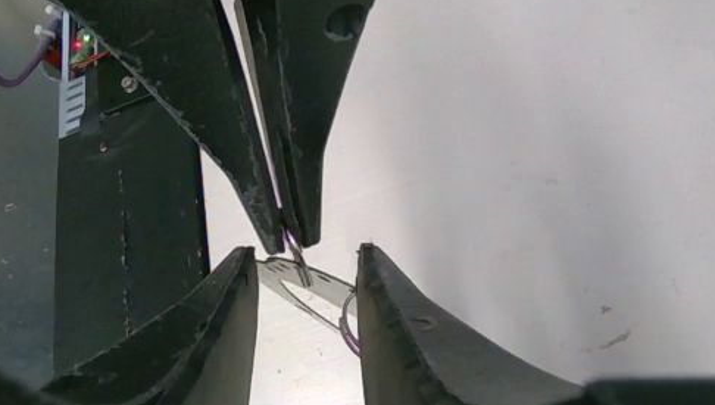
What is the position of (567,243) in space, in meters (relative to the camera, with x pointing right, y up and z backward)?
(0.116, -0.023, -0.365)

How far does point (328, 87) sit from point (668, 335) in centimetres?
28.2

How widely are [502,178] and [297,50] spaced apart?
0.295 m

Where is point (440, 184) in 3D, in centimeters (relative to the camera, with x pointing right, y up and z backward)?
(5.1, 1.1, -40.1)

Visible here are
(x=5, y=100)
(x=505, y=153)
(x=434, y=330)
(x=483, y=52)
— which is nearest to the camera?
(x=434, y=330)

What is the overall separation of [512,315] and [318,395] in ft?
0.401

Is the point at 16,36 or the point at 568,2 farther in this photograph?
the point at 16,36

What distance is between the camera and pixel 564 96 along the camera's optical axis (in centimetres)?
39.5

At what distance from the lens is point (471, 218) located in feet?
1.270

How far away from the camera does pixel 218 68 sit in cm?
10.9

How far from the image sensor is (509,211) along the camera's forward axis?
15.02 inches

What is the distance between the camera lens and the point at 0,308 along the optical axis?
1.578ft

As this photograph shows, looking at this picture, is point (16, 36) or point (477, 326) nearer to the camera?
point (477, 326)

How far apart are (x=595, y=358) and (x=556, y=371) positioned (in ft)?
0.067

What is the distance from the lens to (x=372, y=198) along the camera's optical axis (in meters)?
0.412

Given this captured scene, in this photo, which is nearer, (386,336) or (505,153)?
(386,336)

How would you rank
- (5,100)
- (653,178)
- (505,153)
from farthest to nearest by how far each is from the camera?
(5,100) > (505,153) > (653,178)

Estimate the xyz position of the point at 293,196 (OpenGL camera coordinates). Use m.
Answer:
(-0.015, 0.001, -0.149)

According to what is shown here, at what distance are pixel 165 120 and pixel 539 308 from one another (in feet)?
1.010

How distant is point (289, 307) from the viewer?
0.404 m

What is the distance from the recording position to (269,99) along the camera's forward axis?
12.3 centimetres

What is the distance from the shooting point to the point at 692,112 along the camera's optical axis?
14.48 inches

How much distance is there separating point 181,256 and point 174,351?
14.64 inches
